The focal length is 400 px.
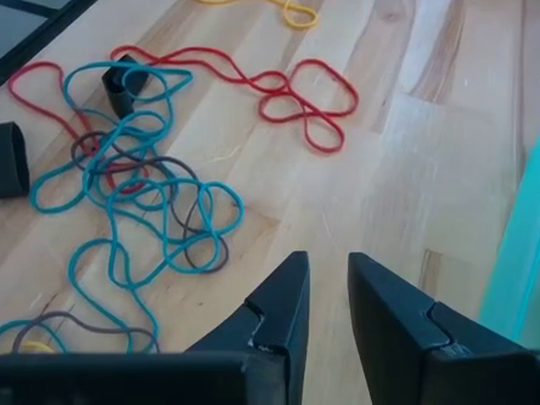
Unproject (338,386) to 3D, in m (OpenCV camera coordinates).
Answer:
(0.034, 0.090, 0.190)

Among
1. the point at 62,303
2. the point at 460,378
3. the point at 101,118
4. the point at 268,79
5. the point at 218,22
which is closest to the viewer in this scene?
the point at 460,378

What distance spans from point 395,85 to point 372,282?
0.261m

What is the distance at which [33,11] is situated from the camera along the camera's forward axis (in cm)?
35.1

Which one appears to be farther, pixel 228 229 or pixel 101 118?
pixel 101 118

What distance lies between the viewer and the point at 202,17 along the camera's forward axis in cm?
35.1

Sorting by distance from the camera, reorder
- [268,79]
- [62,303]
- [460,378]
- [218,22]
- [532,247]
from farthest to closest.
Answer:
[218,22] → [268,79] → [62,303] → [532,247] → [460,378]

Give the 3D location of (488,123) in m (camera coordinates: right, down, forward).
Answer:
(0.165, -0.060, 0.287)

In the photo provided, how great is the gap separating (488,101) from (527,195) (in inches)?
4.29

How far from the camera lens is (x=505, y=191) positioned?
0.831 feet

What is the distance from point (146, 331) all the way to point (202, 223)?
0.067 meters

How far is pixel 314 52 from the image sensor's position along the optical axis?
0.328 m

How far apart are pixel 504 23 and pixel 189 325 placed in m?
0.384

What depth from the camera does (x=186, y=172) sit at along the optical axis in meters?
0.260

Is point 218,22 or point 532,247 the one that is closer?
point 532,247

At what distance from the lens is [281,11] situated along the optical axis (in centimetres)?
35.9

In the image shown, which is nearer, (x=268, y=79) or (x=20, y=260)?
(x=20, y=260)

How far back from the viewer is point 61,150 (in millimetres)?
269

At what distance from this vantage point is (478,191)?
0.830 ft

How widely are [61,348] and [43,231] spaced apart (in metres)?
0.071

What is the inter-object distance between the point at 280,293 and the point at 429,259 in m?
0.175

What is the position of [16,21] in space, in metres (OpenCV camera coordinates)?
(-0.209, -0.150, 0.343)

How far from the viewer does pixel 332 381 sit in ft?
0.627
